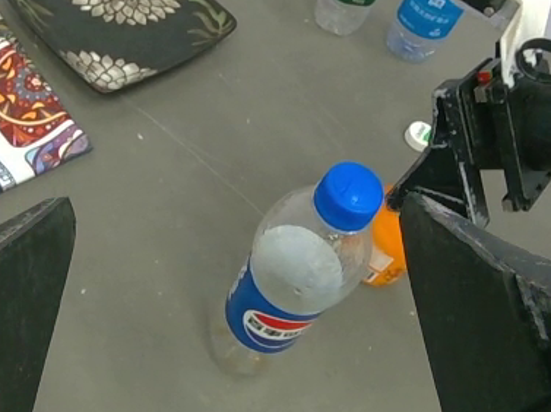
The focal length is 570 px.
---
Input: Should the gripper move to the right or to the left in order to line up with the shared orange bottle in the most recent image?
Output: right
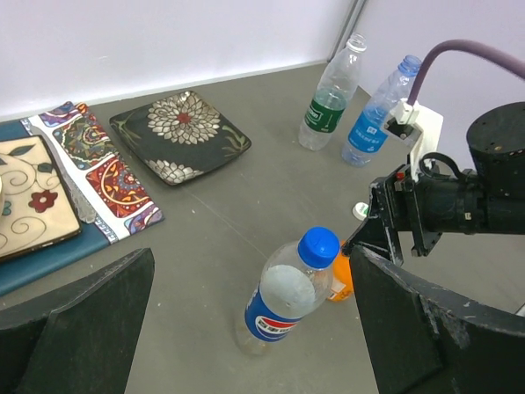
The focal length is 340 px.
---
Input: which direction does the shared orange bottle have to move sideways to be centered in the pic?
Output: left
